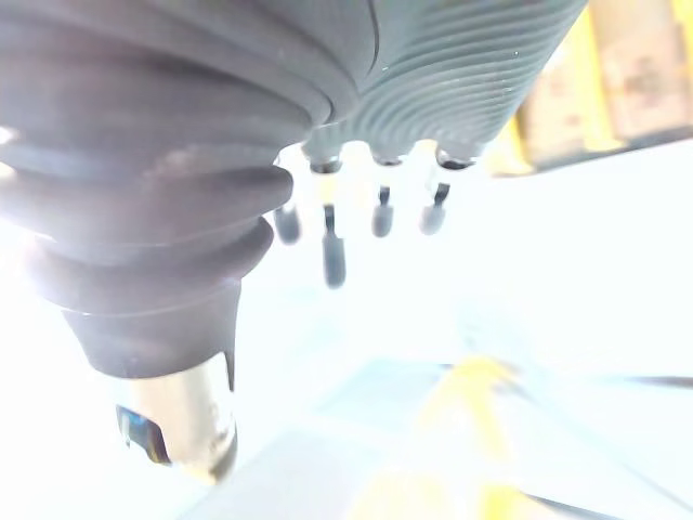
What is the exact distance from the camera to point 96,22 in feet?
0.112

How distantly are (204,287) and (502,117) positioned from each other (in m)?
0.090

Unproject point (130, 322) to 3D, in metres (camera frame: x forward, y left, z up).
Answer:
(0.062, 0.039, -0.009)

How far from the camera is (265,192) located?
6.2 centimetres

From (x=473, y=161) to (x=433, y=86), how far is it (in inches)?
2.07

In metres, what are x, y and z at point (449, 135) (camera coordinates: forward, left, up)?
(0.101, -0.035, 0.043)

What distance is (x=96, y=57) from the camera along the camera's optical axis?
3.6cm

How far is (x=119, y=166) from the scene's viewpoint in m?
0.044

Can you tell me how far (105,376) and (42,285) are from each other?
25 mm

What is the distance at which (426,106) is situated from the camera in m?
0.086

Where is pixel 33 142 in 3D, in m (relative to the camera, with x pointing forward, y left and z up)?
(0.042, 0.039, 0.017)

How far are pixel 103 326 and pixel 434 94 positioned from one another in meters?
0.087

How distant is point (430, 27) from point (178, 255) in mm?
60

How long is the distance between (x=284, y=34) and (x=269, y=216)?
10.4 cm

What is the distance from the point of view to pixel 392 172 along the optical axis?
0.165 meters

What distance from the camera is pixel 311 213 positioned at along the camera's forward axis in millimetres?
155

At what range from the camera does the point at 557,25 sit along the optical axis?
63 mm

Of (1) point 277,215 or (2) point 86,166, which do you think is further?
(1) point 277,215

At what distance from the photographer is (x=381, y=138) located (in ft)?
0.364

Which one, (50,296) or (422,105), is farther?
(422,105)

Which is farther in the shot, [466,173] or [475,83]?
[466,173]

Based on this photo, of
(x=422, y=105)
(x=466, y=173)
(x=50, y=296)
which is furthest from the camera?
(x=466, y=173)

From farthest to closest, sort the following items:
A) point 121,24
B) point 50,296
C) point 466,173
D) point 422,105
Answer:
point 466,173 > point 422,105 > point 50,296 > point 121,24
